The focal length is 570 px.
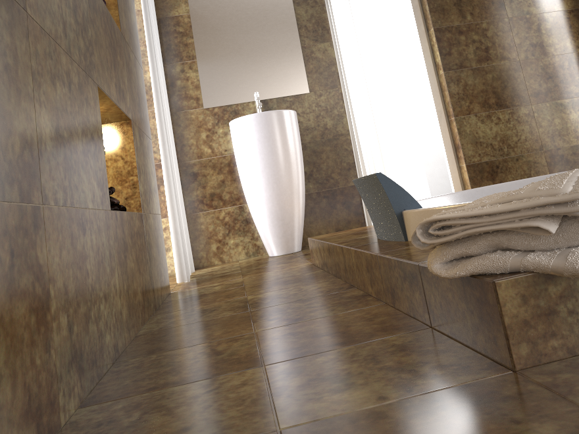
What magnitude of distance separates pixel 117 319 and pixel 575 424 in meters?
1.15

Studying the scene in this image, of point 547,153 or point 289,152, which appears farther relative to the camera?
point 547,153

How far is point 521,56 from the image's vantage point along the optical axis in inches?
167

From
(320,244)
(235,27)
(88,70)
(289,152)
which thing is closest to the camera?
(88,70)

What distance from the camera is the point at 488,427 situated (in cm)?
70

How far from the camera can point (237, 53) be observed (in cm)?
400

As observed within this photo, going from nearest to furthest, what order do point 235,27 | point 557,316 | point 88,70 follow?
1. point 557,316
2. point 88,70
3. point 235,27

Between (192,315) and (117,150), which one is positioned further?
(117,150)

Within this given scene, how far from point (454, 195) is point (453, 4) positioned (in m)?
2.19

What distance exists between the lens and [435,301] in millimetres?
1127

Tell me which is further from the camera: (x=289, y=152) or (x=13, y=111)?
(x=289, y=152)

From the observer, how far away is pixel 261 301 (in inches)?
77.2

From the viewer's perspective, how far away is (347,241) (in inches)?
84.4

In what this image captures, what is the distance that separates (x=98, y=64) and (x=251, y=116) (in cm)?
198

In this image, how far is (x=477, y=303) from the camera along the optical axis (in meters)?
0.93

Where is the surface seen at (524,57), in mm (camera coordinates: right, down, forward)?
(1833, -1218, 4235)

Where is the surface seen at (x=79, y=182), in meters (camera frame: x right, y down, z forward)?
(-0.46, -0.08, 1.29)

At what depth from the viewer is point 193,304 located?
2202 millimetres

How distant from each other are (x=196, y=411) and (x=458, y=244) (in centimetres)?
48

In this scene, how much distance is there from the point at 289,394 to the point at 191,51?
3.42m

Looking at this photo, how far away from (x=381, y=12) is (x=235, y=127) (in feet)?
4.86

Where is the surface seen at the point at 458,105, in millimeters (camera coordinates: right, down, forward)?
(1276, -822, 4178)

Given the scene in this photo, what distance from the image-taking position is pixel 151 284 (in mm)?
2191
